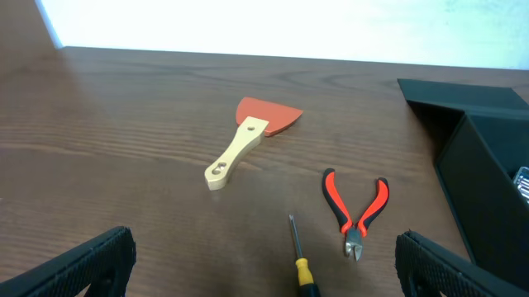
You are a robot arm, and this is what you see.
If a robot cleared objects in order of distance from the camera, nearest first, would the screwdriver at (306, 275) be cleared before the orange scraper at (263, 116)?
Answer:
Yes
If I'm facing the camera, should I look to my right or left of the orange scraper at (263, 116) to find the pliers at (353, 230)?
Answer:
Left
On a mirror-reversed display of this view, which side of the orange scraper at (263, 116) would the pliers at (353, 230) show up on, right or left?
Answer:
Left
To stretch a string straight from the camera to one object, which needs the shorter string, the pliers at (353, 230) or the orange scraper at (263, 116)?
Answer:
The pliers
